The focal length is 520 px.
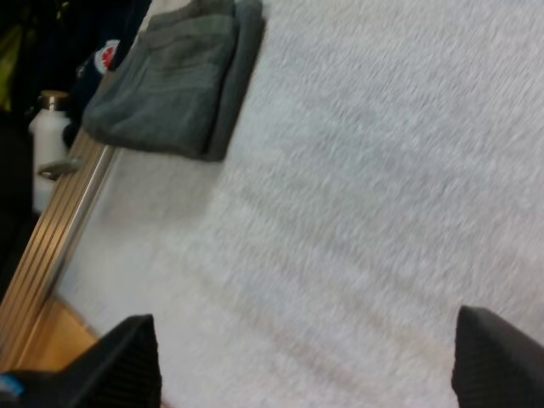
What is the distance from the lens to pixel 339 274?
14.20 inches

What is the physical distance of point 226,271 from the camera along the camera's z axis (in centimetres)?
43.3

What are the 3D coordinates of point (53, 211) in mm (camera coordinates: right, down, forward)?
(-277, -1, 643)

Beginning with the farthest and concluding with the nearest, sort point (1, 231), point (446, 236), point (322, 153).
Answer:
point (1, 231) > point (322, 153) > point (446, 236)

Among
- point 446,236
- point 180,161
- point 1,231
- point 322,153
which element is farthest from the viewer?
point 1,231

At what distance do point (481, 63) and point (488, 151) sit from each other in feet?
0.201

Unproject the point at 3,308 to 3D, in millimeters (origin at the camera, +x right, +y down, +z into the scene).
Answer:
(-348, 122, 662)

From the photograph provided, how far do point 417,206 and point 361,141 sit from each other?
0.232 ft

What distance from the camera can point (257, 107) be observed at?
46.4cm

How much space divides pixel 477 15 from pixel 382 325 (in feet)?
0.697

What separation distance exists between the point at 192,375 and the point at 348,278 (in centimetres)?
16.4

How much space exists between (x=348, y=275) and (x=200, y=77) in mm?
236

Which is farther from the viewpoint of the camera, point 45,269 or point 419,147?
point 45,269

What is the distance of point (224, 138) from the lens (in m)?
0.470

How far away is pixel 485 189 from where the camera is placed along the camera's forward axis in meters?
0.310

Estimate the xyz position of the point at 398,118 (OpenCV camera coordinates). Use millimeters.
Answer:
(84, -65, 363)

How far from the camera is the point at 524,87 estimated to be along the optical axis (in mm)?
311

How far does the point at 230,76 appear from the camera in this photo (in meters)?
0.471

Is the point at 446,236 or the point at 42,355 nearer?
the point at 446,236

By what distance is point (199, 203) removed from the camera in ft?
1.572

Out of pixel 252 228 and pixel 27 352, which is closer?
pixel 252 228

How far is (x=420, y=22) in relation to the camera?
0.373 meters

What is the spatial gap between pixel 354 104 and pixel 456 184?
0.109 m
